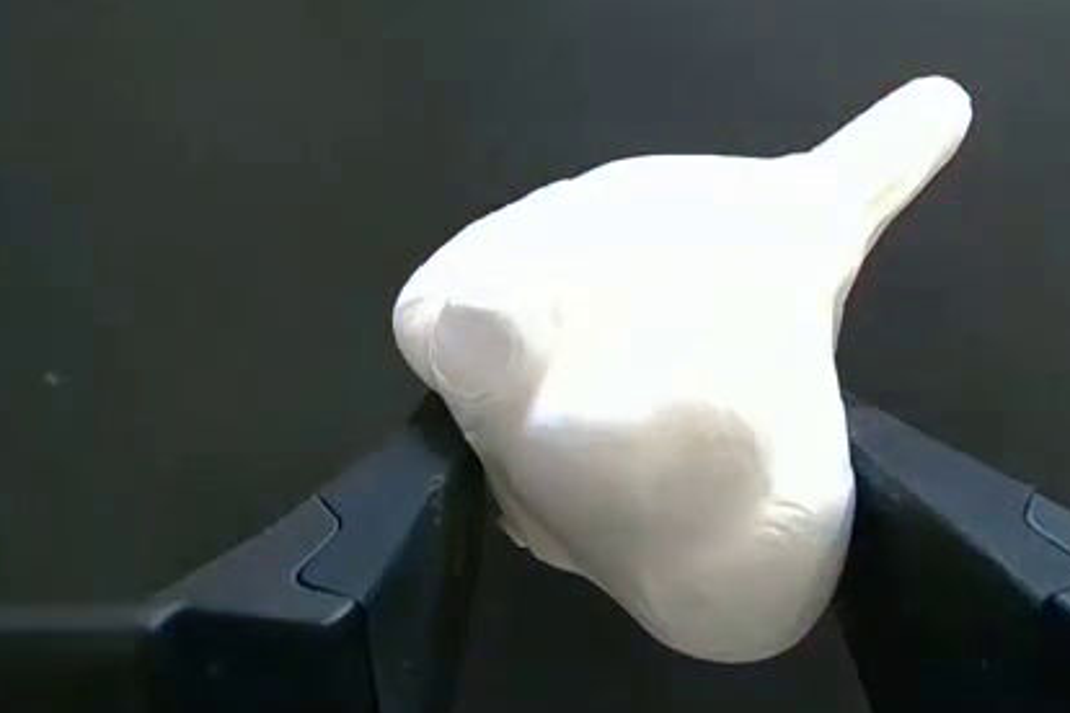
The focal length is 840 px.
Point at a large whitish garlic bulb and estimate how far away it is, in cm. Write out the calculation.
Location: (621, 319)
Endpoints: (433, 257), (833, 371)
Size in pixels = sqrt((833 - 433)**2 + (371 - 257)**2) = 416 px
Physical size ~ 4.6 cm
Distance = focal length * physical size / size in pixels = 840 * 4.6 / 416 = 9.3 cm
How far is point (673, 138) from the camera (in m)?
0.14
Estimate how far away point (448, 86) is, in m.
0.15
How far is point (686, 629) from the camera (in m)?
0.08
